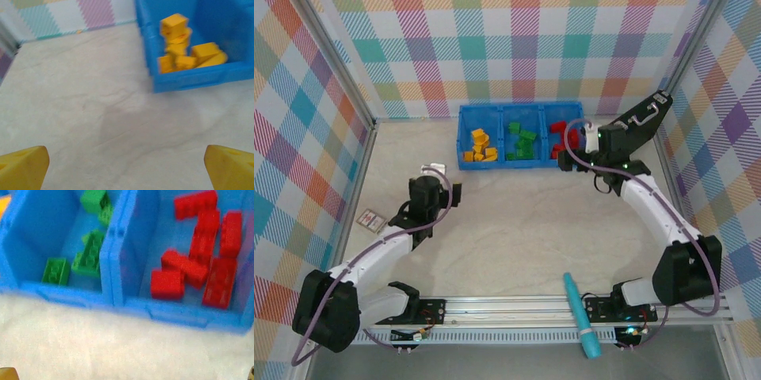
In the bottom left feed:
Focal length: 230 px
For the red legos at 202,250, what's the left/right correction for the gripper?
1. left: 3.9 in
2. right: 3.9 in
2
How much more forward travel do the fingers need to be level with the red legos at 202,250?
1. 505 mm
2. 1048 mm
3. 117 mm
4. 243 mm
4
